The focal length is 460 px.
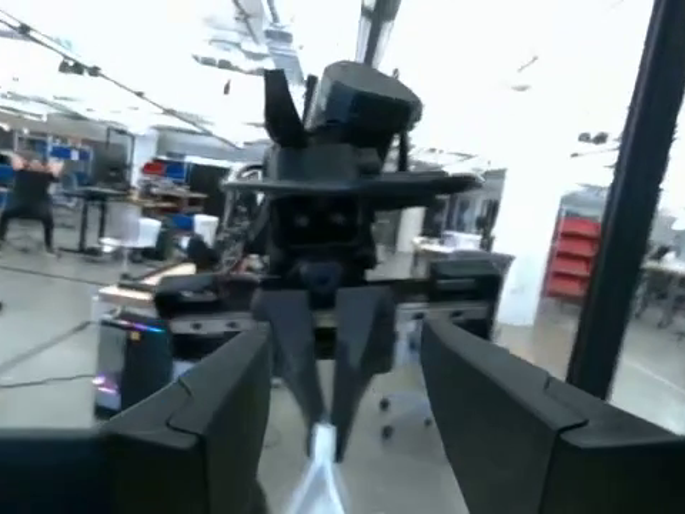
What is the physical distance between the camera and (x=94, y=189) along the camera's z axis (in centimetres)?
492.2

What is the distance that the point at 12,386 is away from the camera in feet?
7.758

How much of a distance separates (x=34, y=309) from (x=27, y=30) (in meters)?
2.963

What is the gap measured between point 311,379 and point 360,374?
0.025 m

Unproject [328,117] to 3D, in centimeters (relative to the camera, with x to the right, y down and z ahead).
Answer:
(-0.8, -8.1, 27.1)

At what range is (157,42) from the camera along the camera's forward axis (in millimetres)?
4670

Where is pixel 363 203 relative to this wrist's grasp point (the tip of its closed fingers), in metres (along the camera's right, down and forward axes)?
(0.009, -0.048, 0.138)

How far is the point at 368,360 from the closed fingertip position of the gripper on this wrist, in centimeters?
12.8

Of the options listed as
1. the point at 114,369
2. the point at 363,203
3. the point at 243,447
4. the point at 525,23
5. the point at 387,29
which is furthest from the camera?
the point at 525,23

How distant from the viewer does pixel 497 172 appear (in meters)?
4.608

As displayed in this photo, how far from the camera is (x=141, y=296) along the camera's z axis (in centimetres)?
194.7

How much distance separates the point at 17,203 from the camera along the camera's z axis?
4.571 metres

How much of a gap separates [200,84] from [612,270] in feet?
16.959

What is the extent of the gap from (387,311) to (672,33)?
430 mm

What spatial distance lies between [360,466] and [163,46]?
452.0 cm

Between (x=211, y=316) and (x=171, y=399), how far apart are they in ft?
0.618

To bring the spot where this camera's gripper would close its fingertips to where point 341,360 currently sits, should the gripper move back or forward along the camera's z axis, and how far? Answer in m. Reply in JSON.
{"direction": "forward", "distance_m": 0.103}

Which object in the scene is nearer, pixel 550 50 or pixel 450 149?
pixel 550 50

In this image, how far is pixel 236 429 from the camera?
0.065 meters

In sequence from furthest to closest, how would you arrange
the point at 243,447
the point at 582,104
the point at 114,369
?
1. the point at 582,104
2. the point at 114,369
3. the point at 243,447

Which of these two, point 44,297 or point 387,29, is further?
point 44,297

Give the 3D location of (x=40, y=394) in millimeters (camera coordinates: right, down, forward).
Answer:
(-1624, 742, 2344)

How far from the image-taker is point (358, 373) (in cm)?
21.4

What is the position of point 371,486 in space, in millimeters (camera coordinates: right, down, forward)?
(133, 1066, 2150)

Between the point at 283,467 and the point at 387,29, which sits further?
the point at 387,29

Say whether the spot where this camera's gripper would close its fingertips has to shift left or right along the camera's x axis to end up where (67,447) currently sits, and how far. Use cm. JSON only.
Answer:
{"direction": "left", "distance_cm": 2.2}

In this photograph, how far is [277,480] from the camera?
2.186m
